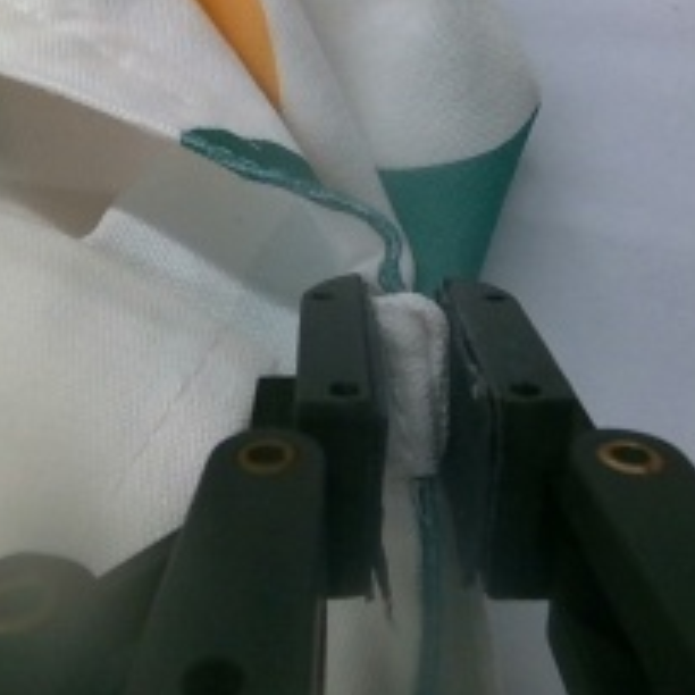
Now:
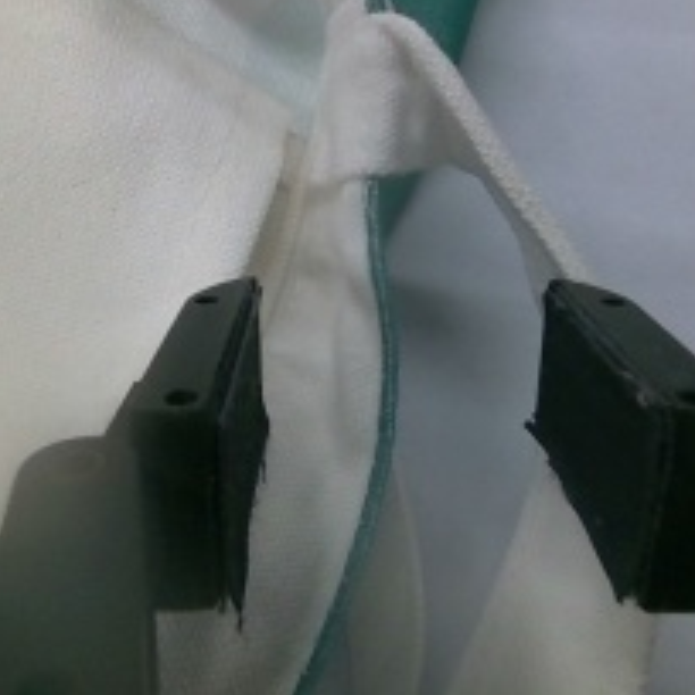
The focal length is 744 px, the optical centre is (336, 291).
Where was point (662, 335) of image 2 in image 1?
on the gripper
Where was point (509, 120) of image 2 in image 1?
hidden
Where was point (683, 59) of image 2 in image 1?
out of view
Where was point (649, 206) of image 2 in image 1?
hidden
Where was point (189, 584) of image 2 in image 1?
on the gripper
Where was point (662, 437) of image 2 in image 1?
on the gripper
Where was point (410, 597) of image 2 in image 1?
out of view
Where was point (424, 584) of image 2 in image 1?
out of view
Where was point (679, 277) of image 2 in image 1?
out of view
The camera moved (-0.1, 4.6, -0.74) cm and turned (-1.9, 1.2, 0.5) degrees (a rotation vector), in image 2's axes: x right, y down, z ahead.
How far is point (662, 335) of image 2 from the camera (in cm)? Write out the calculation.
In image 1: it moves with the camera, so can't triangulate
Depth by eye ≈ 8.1 cm
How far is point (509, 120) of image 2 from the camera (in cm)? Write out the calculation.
In image 1: hidden, so can't triangulate
Depth by eye ≈ 17.4 cm
